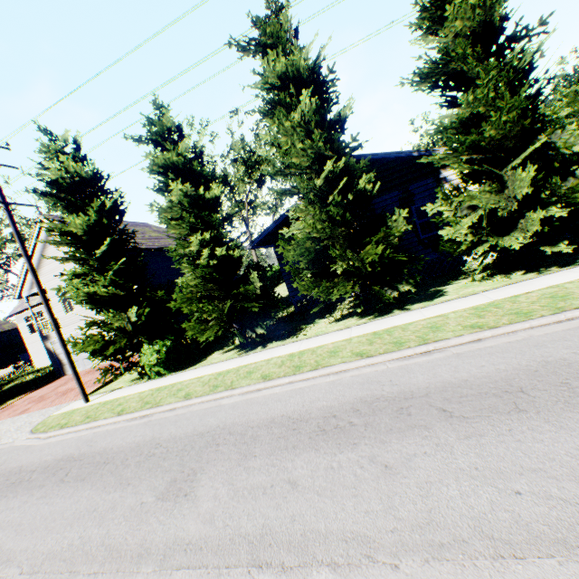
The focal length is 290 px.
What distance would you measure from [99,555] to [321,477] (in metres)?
3.09

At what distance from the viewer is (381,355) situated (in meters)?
6.80

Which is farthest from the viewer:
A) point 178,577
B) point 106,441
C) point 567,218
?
point 567,218

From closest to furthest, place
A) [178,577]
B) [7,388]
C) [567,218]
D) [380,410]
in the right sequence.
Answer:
[178,577] < [380,410] < [567,218] < [7,388]

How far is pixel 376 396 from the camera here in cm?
532

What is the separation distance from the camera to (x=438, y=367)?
5.59 meters

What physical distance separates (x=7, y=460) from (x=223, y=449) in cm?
864

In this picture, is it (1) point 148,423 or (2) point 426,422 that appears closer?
(2) point 426,422

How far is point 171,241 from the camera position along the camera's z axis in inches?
1017

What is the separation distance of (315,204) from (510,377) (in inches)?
310

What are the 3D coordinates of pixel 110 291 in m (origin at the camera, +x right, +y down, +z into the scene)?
(-7.85, 0.10, 12.72)

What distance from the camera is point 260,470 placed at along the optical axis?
4383 millimetres

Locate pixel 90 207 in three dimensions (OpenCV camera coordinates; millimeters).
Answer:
(-8635, -3544, 12531)

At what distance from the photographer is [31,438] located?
10.4m

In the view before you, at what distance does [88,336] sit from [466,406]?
1484cm

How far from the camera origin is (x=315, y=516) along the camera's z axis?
10.8 feet

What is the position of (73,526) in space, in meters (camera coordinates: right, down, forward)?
(-3.42, 3.77, 4.59)

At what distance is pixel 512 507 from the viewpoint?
2664 millimetres

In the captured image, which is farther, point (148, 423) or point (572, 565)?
point (148, 423)

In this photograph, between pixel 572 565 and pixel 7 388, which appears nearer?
pixel 572 565

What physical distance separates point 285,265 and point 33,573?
13.2 m

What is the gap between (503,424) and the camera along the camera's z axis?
365cm

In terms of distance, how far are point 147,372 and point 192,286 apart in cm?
476
